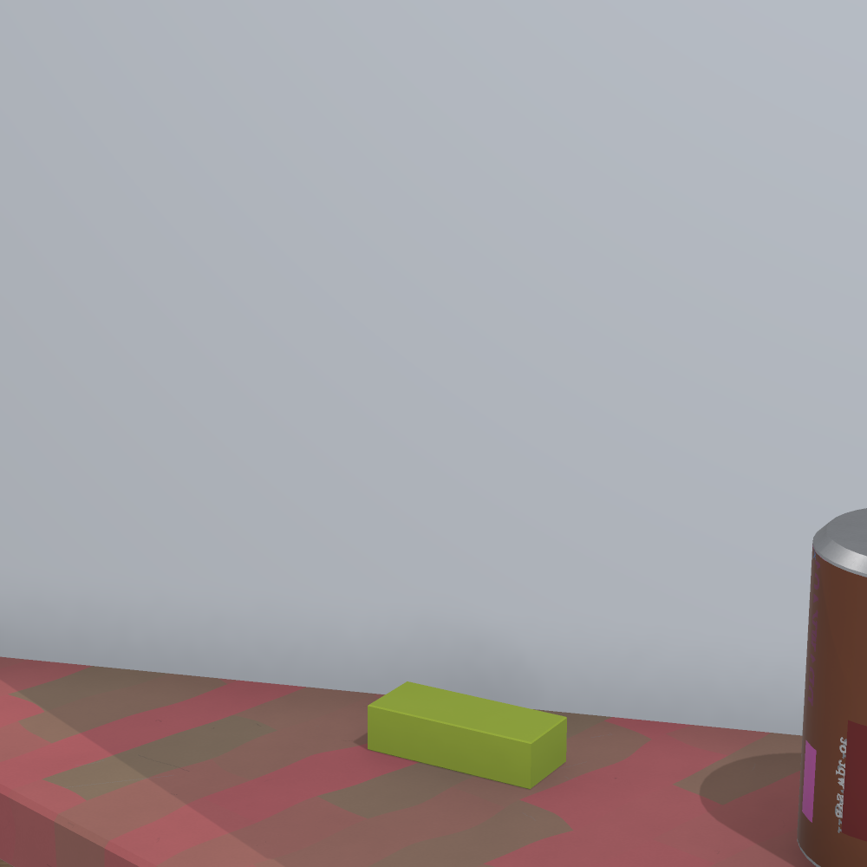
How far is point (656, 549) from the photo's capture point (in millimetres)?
760

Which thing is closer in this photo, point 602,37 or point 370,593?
point 602,37

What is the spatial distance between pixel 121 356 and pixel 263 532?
88mm

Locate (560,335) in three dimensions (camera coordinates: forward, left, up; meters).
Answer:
(0.748, -0.047, 0.036)

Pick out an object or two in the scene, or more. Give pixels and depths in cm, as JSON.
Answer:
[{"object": "block", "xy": [467, 734], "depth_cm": 72.4}]

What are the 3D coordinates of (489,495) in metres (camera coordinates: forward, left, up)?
(0.770, -0.021, -0.023)

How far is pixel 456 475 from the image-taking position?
0.77m

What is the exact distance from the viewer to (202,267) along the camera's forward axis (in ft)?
2.55

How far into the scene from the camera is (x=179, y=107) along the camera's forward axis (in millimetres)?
762

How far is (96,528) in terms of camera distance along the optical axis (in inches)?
32.05

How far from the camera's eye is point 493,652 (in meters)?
0.79

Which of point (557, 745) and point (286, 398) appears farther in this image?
point (286, 398)

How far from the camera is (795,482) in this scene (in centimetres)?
74.0

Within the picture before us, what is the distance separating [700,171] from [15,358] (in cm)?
27.9

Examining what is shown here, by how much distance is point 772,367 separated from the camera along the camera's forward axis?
73.2 centimetres

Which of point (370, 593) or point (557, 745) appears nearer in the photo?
point (557, 745)

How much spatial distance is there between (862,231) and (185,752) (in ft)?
1.00

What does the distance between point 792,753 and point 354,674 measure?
17.3 cm
